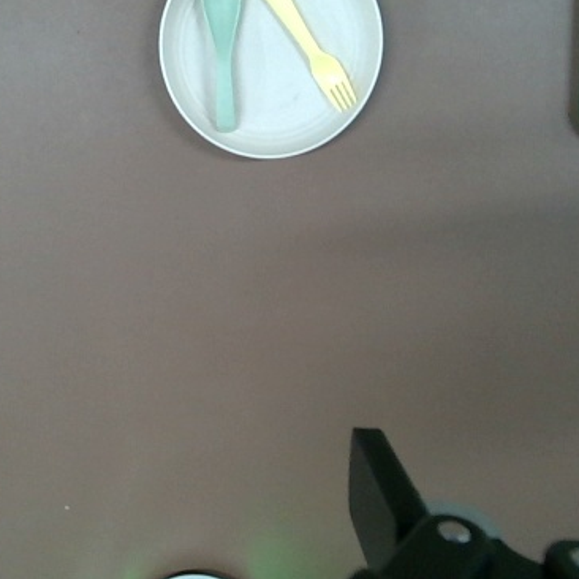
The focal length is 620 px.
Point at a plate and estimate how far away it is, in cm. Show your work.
Pixel: (291, 106)
Edge pixels: (158, 43), (383, 43)
Apparent span = 383 - 158 = 225 px
Actual span ≈ 20.2 cm
Distance from the camera = focal length × actual span / apparent span = 620 × 20.2 / 225 = 55.7 cm
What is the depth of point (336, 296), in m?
0.622
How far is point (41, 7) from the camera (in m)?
0.566
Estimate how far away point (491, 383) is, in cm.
63.9
